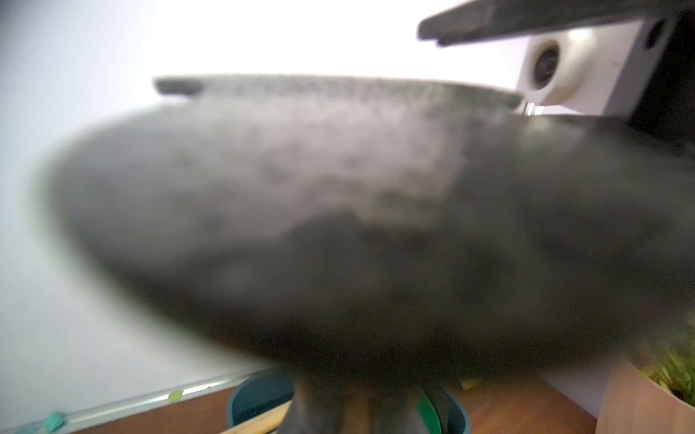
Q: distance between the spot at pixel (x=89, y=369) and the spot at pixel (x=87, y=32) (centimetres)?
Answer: 43.0 cm
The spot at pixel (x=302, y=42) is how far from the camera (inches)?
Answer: 14.8 in
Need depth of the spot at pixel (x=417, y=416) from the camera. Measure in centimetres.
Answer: 6.9 cm
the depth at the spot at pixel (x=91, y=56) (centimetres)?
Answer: 27.6 cm
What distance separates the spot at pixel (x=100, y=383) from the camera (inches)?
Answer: 15.2 in
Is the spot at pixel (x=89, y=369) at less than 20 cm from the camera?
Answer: no
